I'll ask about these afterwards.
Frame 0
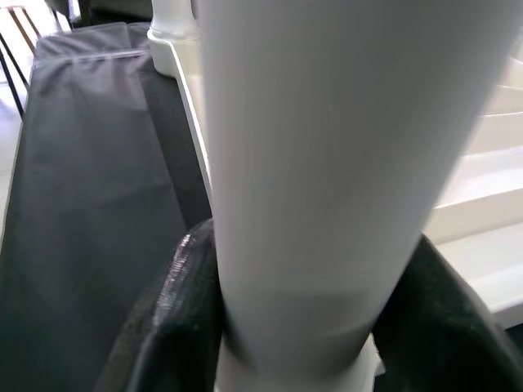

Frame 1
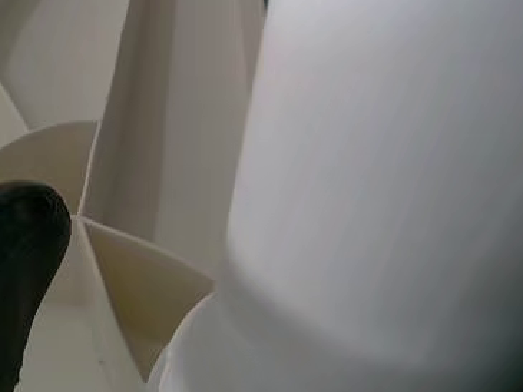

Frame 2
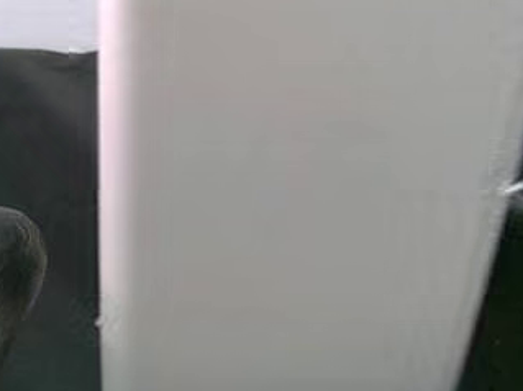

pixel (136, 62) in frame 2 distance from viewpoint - 6.1 centimetres.
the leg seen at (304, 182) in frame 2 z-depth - 6.7 centimetres.
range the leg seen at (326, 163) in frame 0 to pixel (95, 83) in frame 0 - 42.3 centimetres.
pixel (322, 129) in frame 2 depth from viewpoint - 6.5 centimetres.
